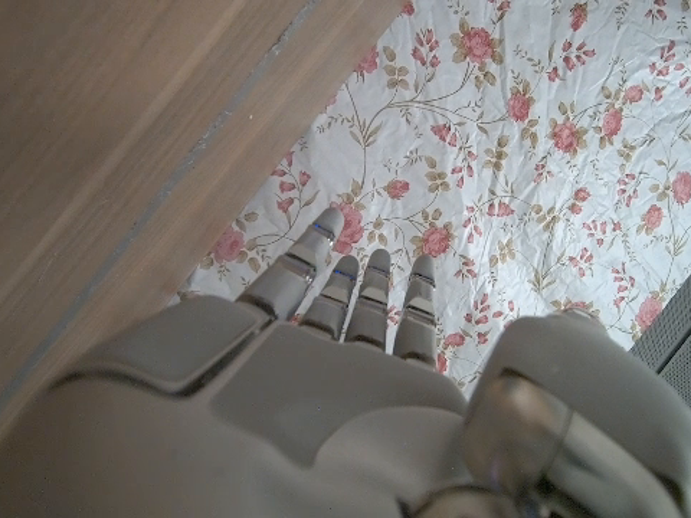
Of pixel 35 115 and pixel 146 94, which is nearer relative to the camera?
pixel 35 115

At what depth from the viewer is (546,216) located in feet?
1.962

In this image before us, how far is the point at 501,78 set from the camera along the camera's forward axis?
22.09 inches

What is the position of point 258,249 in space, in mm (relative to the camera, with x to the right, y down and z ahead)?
(-145, -14, 588)

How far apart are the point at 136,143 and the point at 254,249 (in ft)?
1.170

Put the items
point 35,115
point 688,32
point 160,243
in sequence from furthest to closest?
point 688,32, point 160,243, point 35,115

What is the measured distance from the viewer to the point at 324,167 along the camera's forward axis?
1.878 ft

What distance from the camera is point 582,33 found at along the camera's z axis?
550 mm

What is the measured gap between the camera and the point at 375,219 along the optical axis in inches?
23.22

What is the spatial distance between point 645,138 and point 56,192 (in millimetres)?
891

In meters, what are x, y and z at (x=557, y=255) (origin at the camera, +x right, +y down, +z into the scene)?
(0.446, -0.007, 0.610)

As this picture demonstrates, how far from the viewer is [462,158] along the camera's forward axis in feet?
1.903

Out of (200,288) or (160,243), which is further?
(200,288)

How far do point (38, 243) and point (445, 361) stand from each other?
0.599 meters

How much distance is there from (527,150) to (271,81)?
0.493 m

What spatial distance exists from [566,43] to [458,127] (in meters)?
0.254

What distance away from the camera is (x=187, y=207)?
1.227 feet

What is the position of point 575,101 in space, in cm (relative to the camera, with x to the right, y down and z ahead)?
(44.7, -28.4, 56.8)

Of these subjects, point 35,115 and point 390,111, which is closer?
point 35,115

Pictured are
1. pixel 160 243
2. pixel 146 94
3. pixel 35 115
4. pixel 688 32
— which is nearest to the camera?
pixel 35 115

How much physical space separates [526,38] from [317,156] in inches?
16.98

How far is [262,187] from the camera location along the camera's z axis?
1.874 feet

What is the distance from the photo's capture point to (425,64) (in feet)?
1.824
